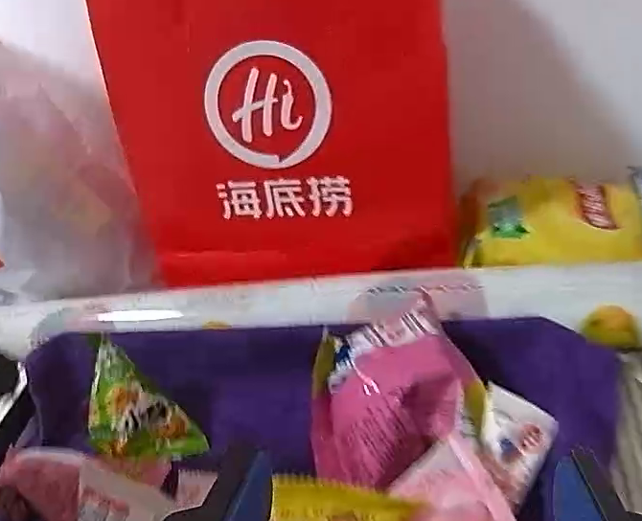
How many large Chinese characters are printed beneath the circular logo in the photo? Three characters
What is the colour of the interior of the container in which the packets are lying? The interior of the container is purple.
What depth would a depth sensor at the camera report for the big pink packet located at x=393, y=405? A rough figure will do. approx. 252 millimeters
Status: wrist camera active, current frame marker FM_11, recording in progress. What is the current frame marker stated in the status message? FM_11
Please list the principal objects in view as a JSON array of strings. ["red bag with a white logo", "purple container", "green triangular packet", "pink packets", "yellow packets", "small white packet", "translucent plastic bag", "small round yellowish object"]
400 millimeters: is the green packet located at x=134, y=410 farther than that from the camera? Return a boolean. false
